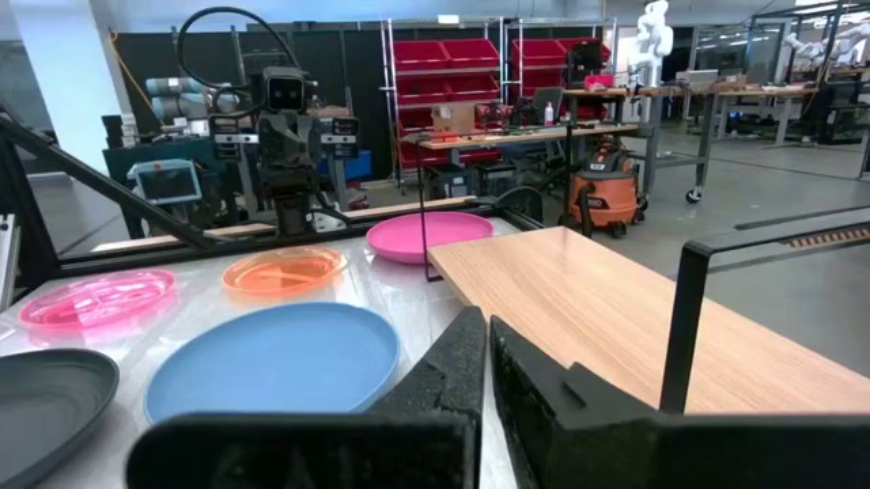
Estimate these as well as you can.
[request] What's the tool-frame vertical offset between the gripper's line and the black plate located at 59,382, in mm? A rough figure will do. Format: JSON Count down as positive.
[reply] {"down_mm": 180}
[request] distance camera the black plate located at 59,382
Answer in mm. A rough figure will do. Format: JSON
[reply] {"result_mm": 366}
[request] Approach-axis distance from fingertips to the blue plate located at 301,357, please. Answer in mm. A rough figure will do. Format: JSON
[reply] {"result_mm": 239}
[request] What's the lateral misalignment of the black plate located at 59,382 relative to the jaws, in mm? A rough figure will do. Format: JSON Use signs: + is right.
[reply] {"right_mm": -329}
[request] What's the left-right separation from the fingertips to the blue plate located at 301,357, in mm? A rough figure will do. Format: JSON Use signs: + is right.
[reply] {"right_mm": -134}
